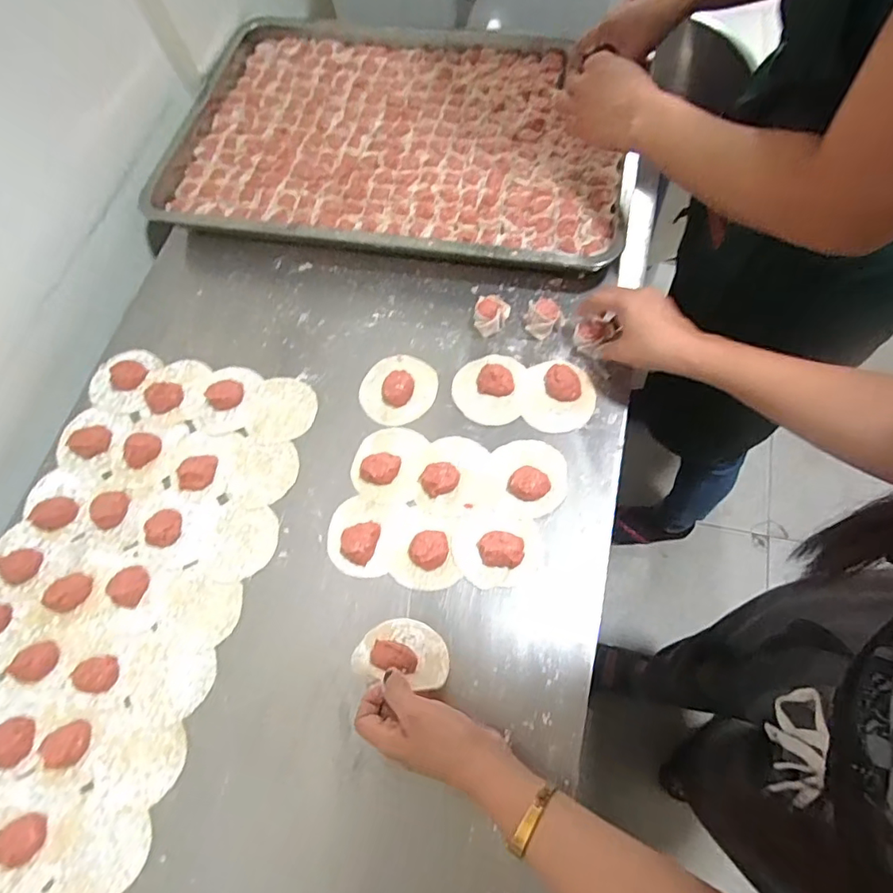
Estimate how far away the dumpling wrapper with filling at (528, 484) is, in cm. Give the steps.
Opposite edges: (533, 439), (533, 519)
True span: about 7.8 cm
Span in the image = 519 - 439 = 80 px
Focal length: about 530 px
Distance from the camera = focal length * true span / span in the image = 530 * 7.8 / 80 = 51.7 cm
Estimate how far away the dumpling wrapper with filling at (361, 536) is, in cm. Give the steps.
Opposite edges: (373, 500), (352, 576)
True span: about 7.5 cm
Span in the image = sqrt((373 - 352)^2 + (576 - 500)^2) = 79 px
Distance from the camera = focal length * true span / span in the image = 530 * 7.5 / 79 = 50.3 cm
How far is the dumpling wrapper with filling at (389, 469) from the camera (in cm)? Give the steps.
Opposite edges: (352, 463), (420, 463)
True span: about 6.9 cm
Span in the image = 420 - 352 = 68 px
Distance from the camera = focal length * true span / span in the image = 530 * 6.9 / 68 = 53.8 cm
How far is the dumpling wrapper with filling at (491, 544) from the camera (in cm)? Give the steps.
Opposite edges: (451, 549), (542, 549)
True span: about 8.5 cm
Span in the image = 542 - 451 = 91 px
Distance from the camera = focal length * true span / span in the image = 530 * 8.5 / 91 = 49.5 cm
